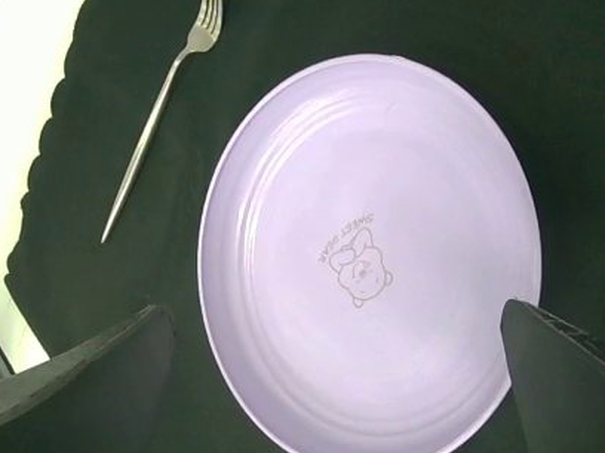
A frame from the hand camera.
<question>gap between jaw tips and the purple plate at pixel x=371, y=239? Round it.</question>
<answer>roughly 14 centimeters</answer>
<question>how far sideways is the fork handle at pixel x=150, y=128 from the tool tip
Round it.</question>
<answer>It's 13 centimeters left.</answer>
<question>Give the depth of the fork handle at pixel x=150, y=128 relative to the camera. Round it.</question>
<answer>Its depth is about 40 centimeters.</answer>
